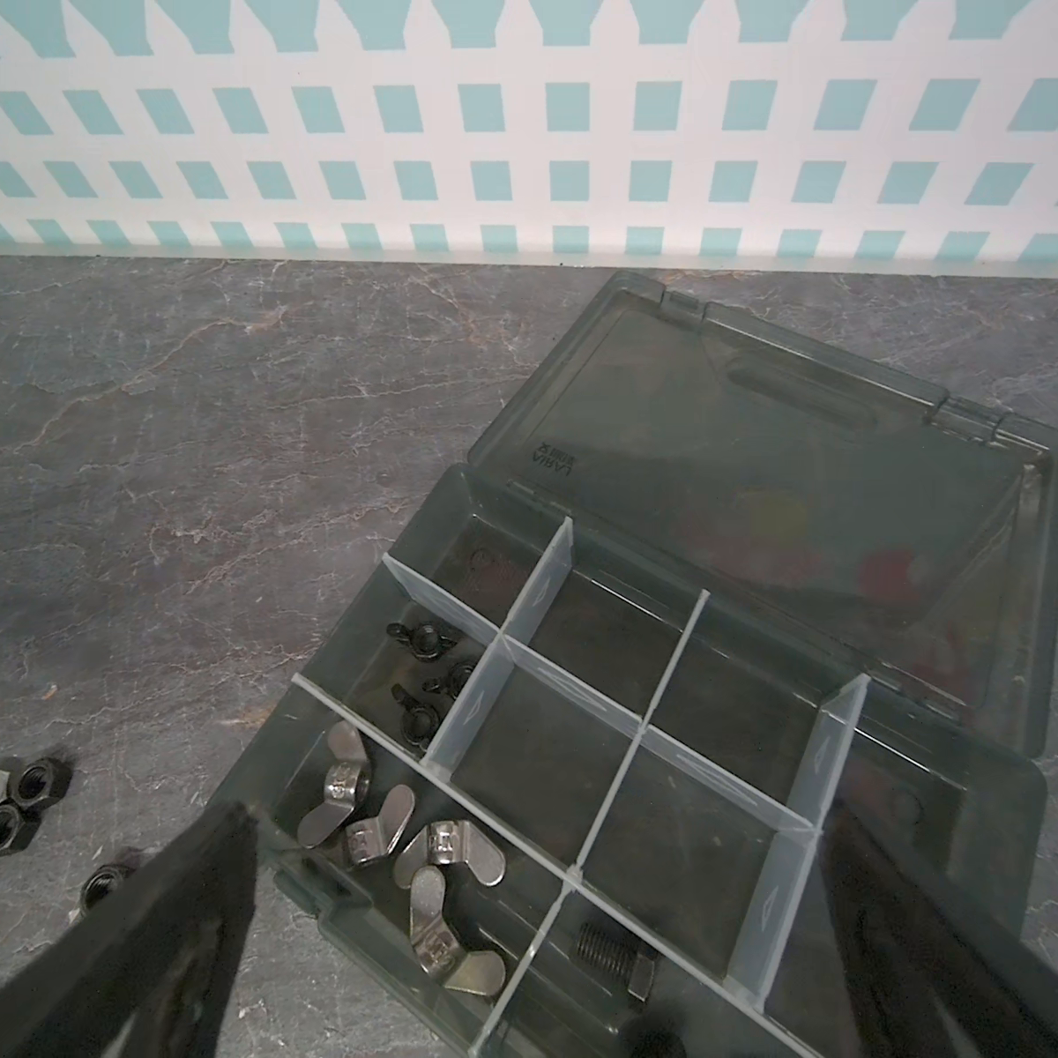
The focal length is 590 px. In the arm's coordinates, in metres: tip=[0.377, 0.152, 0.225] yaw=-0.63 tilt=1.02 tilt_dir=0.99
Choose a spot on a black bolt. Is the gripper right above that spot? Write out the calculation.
Black bolt: pixel (613, 953)
Where the gripper would land: (572, 884)
Gap right in the image ~ 0.016 m
Gap up in the image ~ -0.022 m
Image right, in the arm's axes = (cos(yaw), sin(yaw)) = (cos(-0.63), sin(-0.63)) = (0.808, -0.589)
Image up, in the arm's axes = (-sin(yaw), cos(yaw)) = (0.589, 0.808)
Move = gap right * image right + gap up * image up = 0.016 * (0.808, -0.589) + (-0.022) * (0.589, 0.808) = (0.000, -0.027) m
Target = tip + move = (0.377, 0.152) + (0.000, -0.027) = (0.377, 0.125) m
Length of the move = sqrt(0.000**2 + (-0.027)**2) = 0.027 m
Lined up (within 0.02 m)? 0.027 >= 0.02, so no
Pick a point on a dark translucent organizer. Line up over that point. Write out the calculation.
Dark translucent organizer: pixel (339, 902)
Where the gripper would land: (572, 884)
Gap right in the image ~ -0.096 m
Gap up in the image ~ -0.007 m
Image right, in the arm's axes = (cos(yaw), sin(yaw)) = (cos(-0.63), sin(-0.63)) = (0.808, -0.589)
Image up, in the arm's axes = (-sin(yaw), cos(yaw)) = (0.589, 0.808)
Move = gap right * image right + gap up * image up = -0.096 * (0.808, -0.589) + (-0.007) * (0.589, 0.808) = (-0.082, 0.051) m
Target = tip + move = (0.377, 0.152) + (-0.082, 0.051) = (0.295, 0.203) m
Length of the move = sqrt((-0.082)**2 + 0.051**2) = 0.097 m
Lined up already (within 0.02 m)? 0.097 >= 0.02, so no
